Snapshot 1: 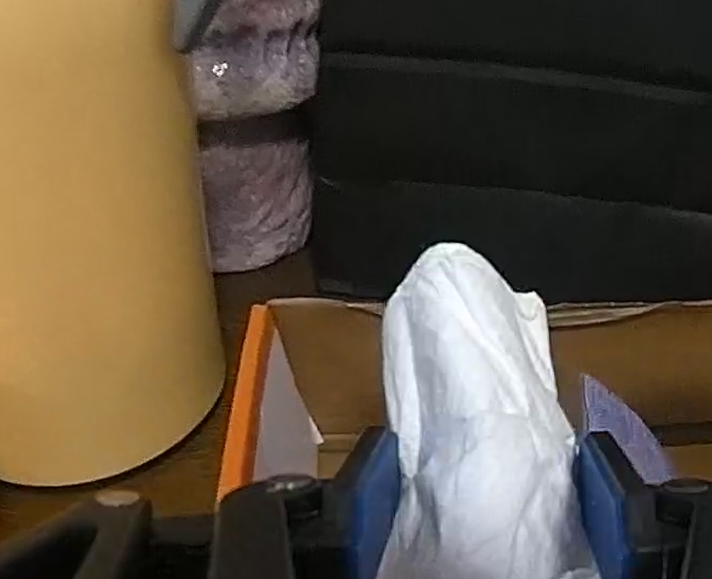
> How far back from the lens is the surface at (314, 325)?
288 mm
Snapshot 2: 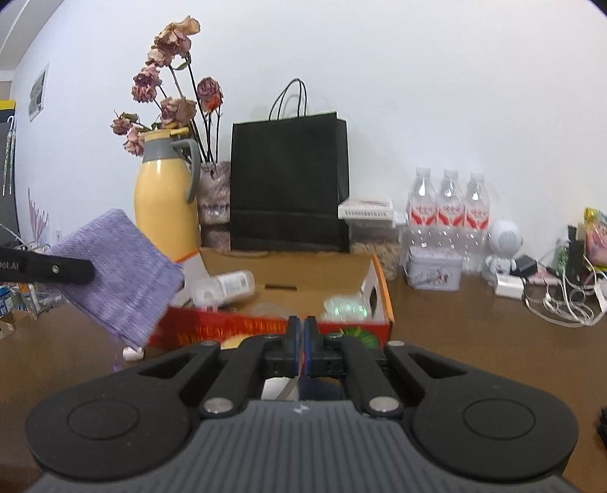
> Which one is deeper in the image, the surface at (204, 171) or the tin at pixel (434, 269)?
The surface at (204, 171)
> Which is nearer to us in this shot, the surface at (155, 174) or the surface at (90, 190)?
The surface at (155, 174)
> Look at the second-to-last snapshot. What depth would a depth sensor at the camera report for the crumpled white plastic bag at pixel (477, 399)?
148 mm
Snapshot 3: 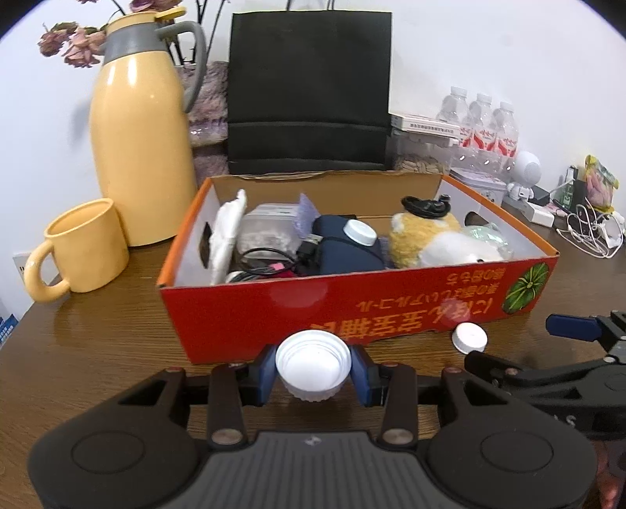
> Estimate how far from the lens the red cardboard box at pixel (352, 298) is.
175 mm
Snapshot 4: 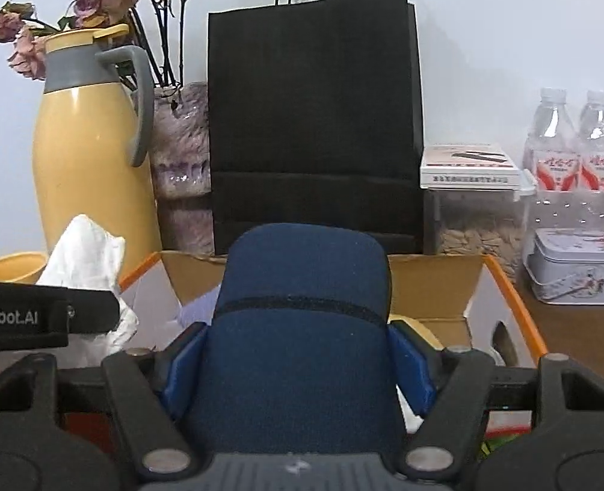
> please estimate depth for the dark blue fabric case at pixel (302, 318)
131 mm
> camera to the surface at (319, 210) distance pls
519 mm
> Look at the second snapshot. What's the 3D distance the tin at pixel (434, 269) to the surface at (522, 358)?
249 mm
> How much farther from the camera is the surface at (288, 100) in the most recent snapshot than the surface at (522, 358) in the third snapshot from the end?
227 mm
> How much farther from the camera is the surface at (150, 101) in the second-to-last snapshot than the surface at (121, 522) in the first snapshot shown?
153 mm
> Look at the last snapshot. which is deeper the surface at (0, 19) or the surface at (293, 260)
The surface at (0, 19)
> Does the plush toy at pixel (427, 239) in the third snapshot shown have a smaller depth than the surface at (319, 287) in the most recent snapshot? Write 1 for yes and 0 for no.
0
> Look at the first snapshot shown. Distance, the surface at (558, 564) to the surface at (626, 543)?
33 mm
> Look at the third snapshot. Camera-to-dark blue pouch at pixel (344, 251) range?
235 mm
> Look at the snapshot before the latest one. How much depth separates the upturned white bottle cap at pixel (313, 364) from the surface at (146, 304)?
106 mm
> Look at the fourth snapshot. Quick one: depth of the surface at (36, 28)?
451 mm
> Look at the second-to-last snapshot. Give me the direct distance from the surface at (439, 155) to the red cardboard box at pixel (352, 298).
383 mm
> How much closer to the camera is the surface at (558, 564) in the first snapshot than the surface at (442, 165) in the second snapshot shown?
423 mm
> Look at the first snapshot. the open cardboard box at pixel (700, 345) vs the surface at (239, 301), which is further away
The surface at (239, 301)
